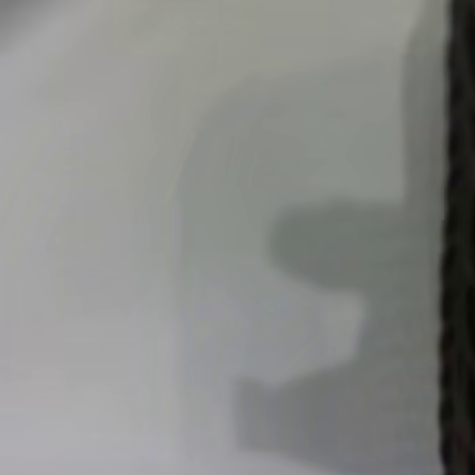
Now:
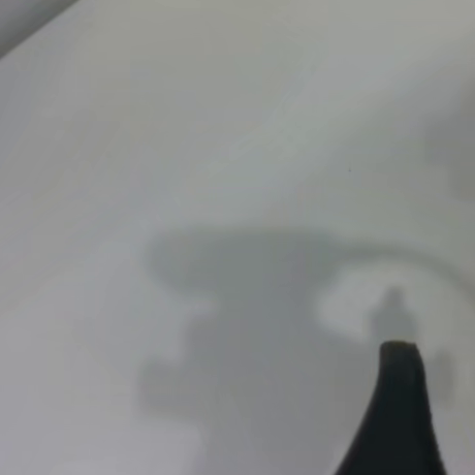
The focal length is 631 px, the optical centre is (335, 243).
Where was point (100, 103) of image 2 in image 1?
[11, 192]
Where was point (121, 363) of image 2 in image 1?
out of view
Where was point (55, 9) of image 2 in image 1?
out of view
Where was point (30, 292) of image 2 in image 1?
out of view
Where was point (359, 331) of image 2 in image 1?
out of view
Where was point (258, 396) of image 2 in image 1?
out of view
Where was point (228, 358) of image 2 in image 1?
out of view
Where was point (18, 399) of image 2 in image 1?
out of view
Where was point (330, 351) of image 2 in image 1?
out of view
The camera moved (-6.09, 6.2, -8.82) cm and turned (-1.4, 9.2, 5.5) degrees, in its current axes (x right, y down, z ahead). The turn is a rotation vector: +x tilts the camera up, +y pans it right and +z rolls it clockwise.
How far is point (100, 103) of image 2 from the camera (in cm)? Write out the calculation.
Same point in image 1: (11, 192)
Lens distortion: small
Without the rotation = (11, 192) rotated by (1.4, -9.2, -5.5) degrees = (-135, 210)
Parallax in x = -135 − 100 = -235 px
Pixels from centre = -135 − 335 = -470 px
Depth = (focal length × move right − pixels from centre × move ahead) / parallax = (631 × (-6.09) − (-470) × (-8.82)) / (-235) = (-3842.79 − 4145.4) / (-235) = -7988.19 / (-235) = 34.0 cm
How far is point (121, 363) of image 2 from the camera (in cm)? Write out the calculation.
Same point in image 1: out of view, so can't triangulate
Depth by eye ≈ 33.2 cm
